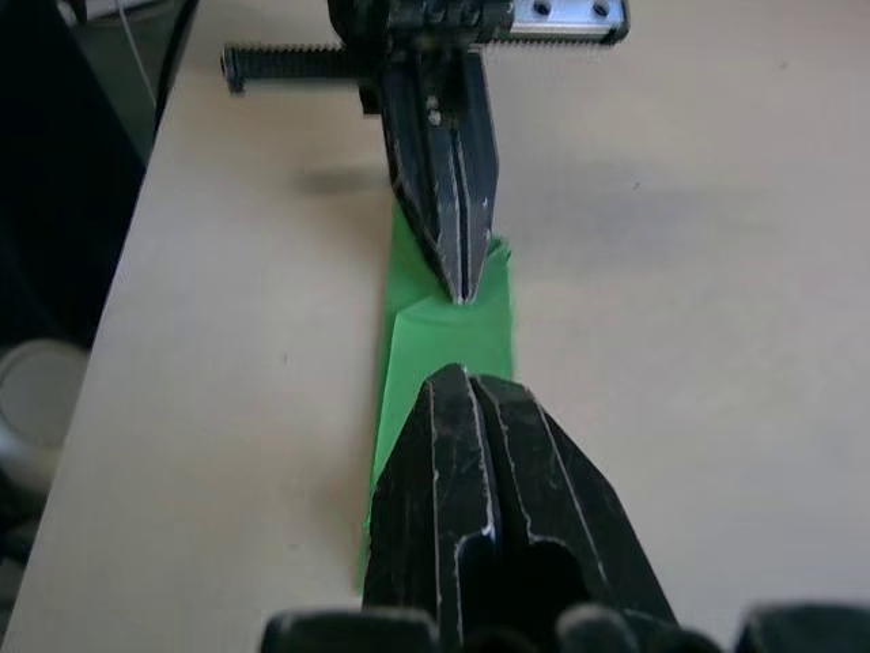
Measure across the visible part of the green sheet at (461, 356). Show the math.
Real size: about 3.8 cm
Endpoints: (383, 350), (511, 361)
Size in pixels = sqrt((511 - 383)^2 + (361 - 350)^2) = 128 px
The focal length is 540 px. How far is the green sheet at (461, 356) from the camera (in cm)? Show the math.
Distance from the camera = focal length * real size / size in pixels = 540 * 3.8 / 128 = 16.0 cm
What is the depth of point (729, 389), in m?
0.155
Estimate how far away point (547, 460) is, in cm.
6.7
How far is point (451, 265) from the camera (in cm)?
15.7
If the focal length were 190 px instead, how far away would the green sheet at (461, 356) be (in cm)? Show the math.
Distance from the camera = focal length * real size / size in pixels = 190 * 3.8 / 128 = 5.6 cm
